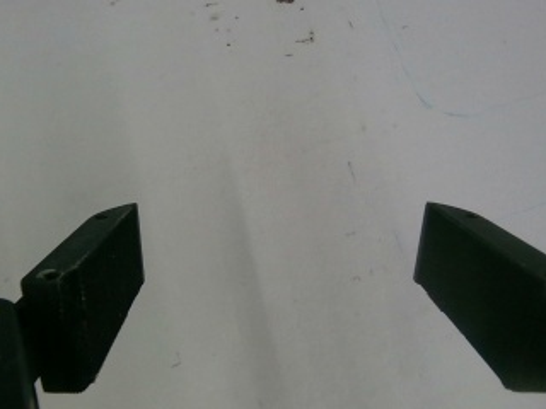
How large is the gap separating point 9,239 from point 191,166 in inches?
4.53

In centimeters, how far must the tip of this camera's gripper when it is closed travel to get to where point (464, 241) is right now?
5.0

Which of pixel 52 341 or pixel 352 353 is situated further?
pixel 352 353

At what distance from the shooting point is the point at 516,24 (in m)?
0.28

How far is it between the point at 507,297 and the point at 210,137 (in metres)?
0.19

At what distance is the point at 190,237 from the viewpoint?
0.723ft

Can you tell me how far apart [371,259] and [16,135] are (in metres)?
0.23

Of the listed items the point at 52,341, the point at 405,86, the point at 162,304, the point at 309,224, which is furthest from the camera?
the point at 405,86

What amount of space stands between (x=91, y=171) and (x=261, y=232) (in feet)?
0.36

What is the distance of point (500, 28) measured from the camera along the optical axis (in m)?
0.28

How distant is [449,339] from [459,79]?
6.88 inches

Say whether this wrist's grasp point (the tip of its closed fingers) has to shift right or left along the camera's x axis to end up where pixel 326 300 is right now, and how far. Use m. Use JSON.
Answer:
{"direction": "right", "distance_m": 0.032}

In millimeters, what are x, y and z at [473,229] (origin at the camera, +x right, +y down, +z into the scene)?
(45, 6, 86)

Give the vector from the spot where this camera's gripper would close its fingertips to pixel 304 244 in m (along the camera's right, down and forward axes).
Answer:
(0.019, 0.018, 0.117)

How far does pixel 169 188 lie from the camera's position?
0.735ft

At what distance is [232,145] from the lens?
0.770 ft

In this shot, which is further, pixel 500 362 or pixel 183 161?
pixel 183 161

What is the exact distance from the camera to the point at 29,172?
0.21 meters

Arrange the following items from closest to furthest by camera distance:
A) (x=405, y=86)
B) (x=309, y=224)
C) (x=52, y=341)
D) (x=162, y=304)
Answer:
(x=52, y=341) → (x=162, y=304) → (x=309, y=224) → (x=405, y=86)

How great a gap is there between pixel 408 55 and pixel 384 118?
2.05 inches

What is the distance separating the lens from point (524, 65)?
0.908 feet

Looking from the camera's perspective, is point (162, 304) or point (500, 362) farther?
point (162, 304)

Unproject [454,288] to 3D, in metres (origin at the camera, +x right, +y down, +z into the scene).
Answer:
(0.043, 0.020, 0.091)

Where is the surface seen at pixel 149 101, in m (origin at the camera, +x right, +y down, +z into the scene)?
(-0.079, -0.066, 0.232)

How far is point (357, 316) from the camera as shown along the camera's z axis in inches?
8.91

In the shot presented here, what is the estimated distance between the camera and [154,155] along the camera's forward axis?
22.6cm

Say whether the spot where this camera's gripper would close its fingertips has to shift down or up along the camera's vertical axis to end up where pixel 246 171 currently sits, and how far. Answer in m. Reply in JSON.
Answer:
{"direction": "up", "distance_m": 0.027}
